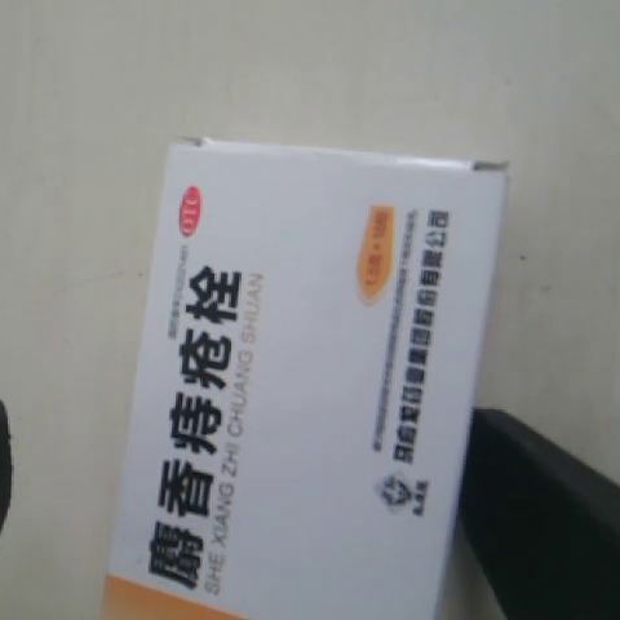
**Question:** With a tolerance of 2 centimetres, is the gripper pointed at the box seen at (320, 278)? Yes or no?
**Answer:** no

